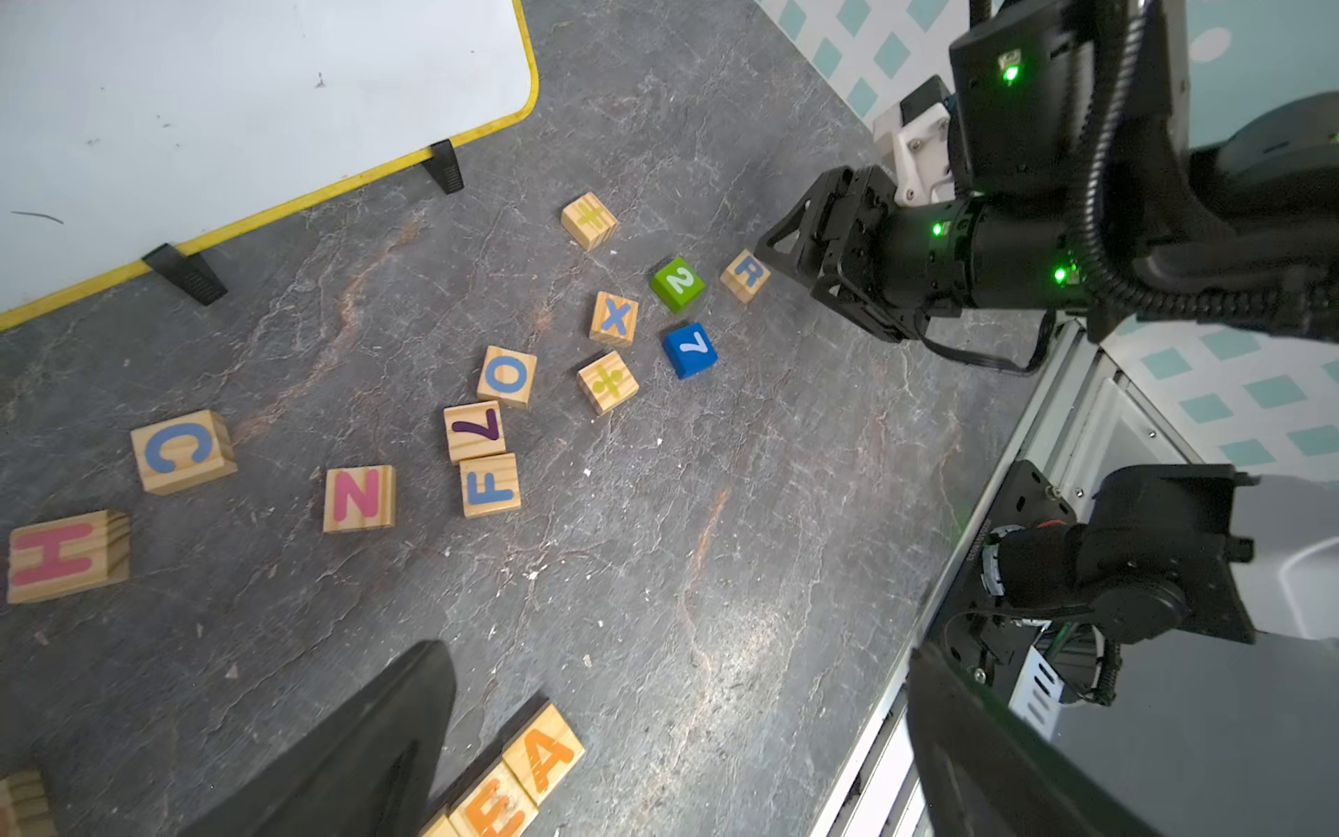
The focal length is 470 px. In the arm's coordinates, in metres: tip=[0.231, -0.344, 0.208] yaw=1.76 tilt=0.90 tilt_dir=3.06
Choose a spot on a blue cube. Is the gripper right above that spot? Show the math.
Blue cube: at (690, 350)
Where the gripper would land: (564, 630)
Offset right in the picture ≈ 0.073 m
Offset up in the picture ≈ 0.171 m
Picture right, in the arm's axes = (cos(yaw), sin(yaw)) = (cos(1.76), sin(1.76)) = (-0.188, 0.982)
Picture up, in the arm's axes = (-sin(yaw), cos(yaw)) = (-0.982, -0.188)
Move = offset right * picture right + offset up * picture up = 0.073 * (-0.188, 0.982) + 0.171 * (-0.982, -0.188) = (-0.182, 0.040) m
Goal = tip + move = (0.231, -0.344) + (-0.182, 0.040) = (0.049, -0.304) m
Length of the move = sqrt((-0.182)^2 + 0.040^2) = 0.186 m
Lined up (within 0.02 m)? 0.186 >= 0.02, so no
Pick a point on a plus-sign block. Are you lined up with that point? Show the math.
Plus-sign block: at (588, 219)
Where the gripper would land: (564, 630)
Offset right in the picture ≈ -0.008 m, after correcting for the viewing angle (in raw pixels, the point is right of the landing spot)
Offset up in the picture ≈ 0.258 m
Picture right, in the arm's axes = (cos(yaw), sin(yaw)) = (cos(1.76), sin(1.76)) = (-0.188, 0.982)
Picture up, in the arm's axes = (-sin(yaw), cos(yaw)) = (-0.982, -0.188)
Move = offset right * picture right + offset up * picture up = -0.008 * (-0.188, 0.982) + 0.258 * (-0.982, -0.188) = (-0.252, -0.056) m
Goal = tip + move = (0.231, -0.344) + (-0.252, -0.056) = (-0.021, -0.400) m
Length of the move = sqrt((-0.252)^2 + (-0.056)^2) = 0.258 m
Lined up (within 0.02 m)? 0.258 >= 0.02, so no
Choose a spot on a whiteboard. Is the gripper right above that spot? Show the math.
Whiteboard: at (183, 114)
Where the gripper would land: (564, 630)
Offset right in the picture ≈ -0.207 m
Offset up in the picture ≈ 0.217 m
Picture right, in the arm's axes = (cos(yaw), sin(yaw)) = (cos(1.76), sin(1.76)) = (-0.188, 0.982)
Picture up, in the arm's axes = (-sin(yaw), cos(yaw)) = (-0.982, -0.188)
Move = offset right * picture right + offset up * picture up = -0.207 * (-0.188, 0.982) + 0.217 * (-0.982, -0.188) = (-0.174, -0.244) m
Goal = tip + move = (0.231, -0.344) + (-0.174, -0.244) = (0.057, -0.588) m
Length of the move = sqrt((-0.174)^2 + (-0.244)^2) = 0.300 m
Lined up (within 0.02 m)? 0.300 >= 0.02, so no
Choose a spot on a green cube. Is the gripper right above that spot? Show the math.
Green cube: at (676, 283)
Where the gripper would land: (564, 630)
Offset right in the picture ≈ 0.061 m
Offset up in the picture ≈ 0.223 m
Picture right, in the arm's axes = (cos(yaw), sin(yaw)) = (cos(1.76), sin(1.76)) = (-0.188, 0.982)
Picture up, in the arm's axes = (-sin(yaw), cos(yaw)) = (-0.982, -0.188)
Move = offset right * picture right + offset up * picture up = 0.061 * (-0.188, 0.982) + 0.223 * (-0.982, -0.188) = (-0.230, 0.018) m
Goal = tip + move = (0.231, -0.344) + (-0.230, 0.018) = (0.001, -0.326) m
Length of the move = sqrt((-0.230)^2 + 0.018^2) = 0.231 m
Lined up (within 0.02 m)? 0.231 >= 0.02, so no
